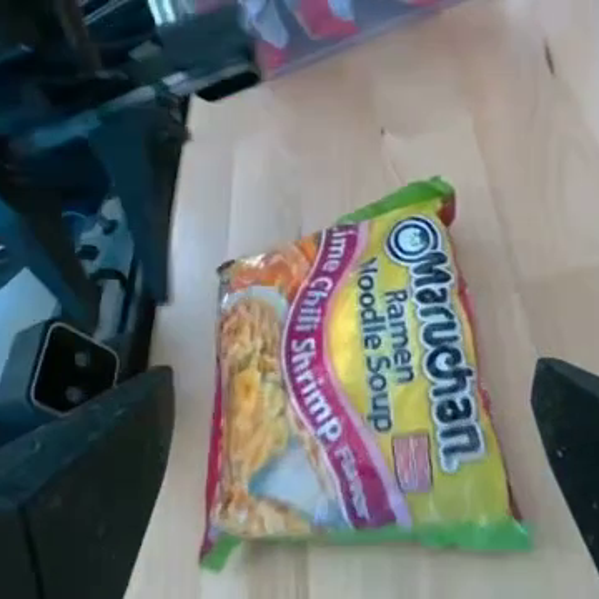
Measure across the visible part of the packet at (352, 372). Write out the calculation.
Actual size: about 12.4 cm
Endpoints: (343, 218), (364, 542)
Apparent size = sqrt((364 - 343)^2 + (542 - 218)^2) = 325 px
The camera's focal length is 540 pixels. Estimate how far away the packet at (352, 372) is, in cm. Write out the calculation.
Distance = focal length * actual size / apparent size = 540 * 12.4 / 325 = 20.6 cm
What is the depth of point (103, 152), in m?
0.208
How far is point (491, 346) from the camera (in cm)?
20.3
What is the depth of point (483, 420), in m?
0.164
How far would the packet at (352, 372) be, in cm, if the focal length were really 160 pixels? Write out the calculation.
Distance = focal length * actual size / apparent size = 160 * 12.4 / 325 = 6.1 cm
